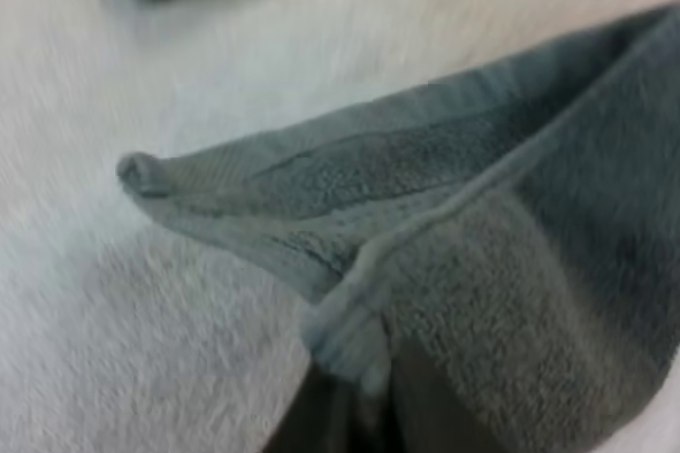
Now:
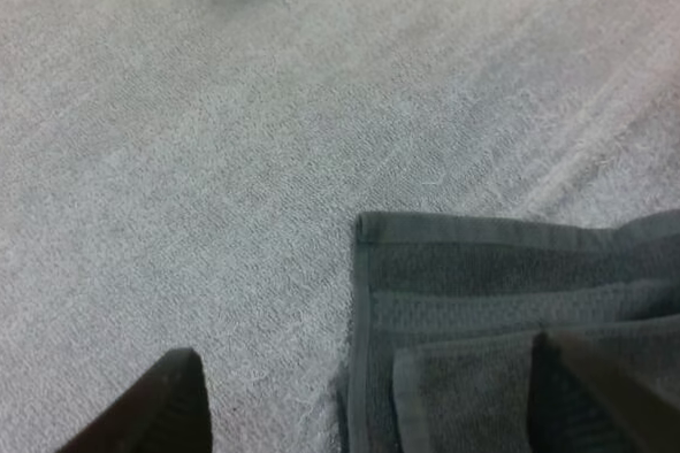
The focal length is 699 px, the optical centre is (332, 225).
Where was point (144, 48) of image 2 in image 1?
[58, 85]
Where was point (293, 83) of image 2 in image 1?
[227, 127]
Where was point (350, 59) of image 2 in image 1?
[288, 101]
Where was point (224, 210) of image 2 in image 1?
[151, 272]
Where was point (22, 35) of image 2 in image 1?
out of view
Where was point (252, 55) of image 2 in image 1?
[181, 95]
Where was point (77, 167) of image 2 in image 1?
out of view
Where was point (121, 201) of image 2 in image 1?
[32, 263]
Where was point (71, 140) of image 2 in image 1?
out of view
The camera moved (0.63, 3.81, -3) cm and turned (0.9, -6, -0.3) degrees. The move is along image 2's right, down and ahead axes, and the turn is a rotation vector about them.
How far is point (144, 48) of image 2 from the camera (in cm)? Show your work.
In image 1: (58, 85)
Lens distortion: small
With the camera's turn undone = (58, 85) rotated by (-0.9, 6, 0.3) degrees = (141, 100)
Parallax in y = 100 - 48 = 52 px
Pixels from centre = 100 - 225 = -125 px
Depth = (focal length * move down - pixels from centre * move ahead) / parallax = (699 * 3.81 - (-125) * (-3)) / 52 = (2663.19 - 375) / 52 = 2288.19 / 52 = 44.0 cm
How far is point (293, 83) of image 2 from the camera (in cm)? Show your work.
In image 1: (227, 127)
Lens distortion: small
With the camera's turn undone = (227, 127) rotated by (-0.9, 6, 0.3) degrees = (302, 139)
Parallax in y = 139 - 83 = 56 px
Pixels from centre = 139 - 225 = -86 px
Depth = (focal length * move down - pixels from centre * move ahead) / parallax = (699 * 3.81 - (-86) * (-3)) / 56 = (2663.19 - 258) / 56 = 2405.19 / 56 = 42.9 cm
